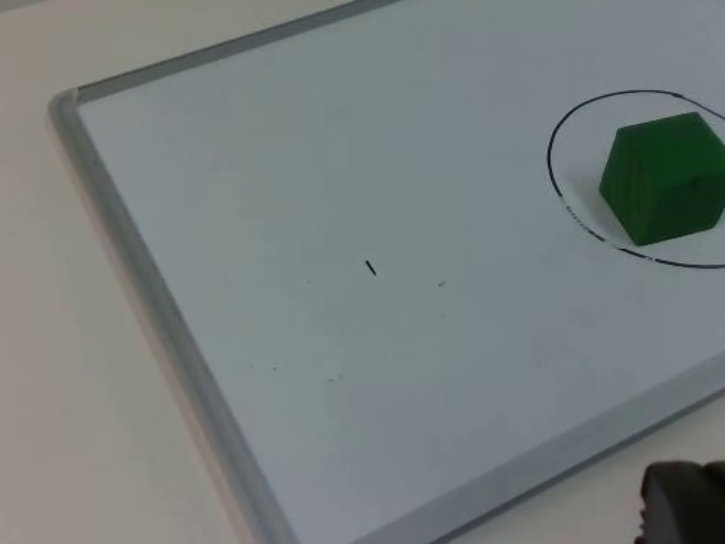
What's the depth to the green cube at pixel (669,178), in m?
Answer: 0.484 m.
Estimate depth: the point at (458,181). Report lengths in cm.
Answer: 55.5 cm.
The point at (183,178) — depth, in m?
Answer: 0.560 m.
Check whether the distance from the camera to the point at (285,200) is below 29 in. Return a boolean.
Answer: True
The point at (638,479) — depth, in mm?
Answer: 423 mm.
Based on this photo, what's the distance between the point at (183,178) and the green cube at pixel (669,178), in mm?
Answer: 287 mm.
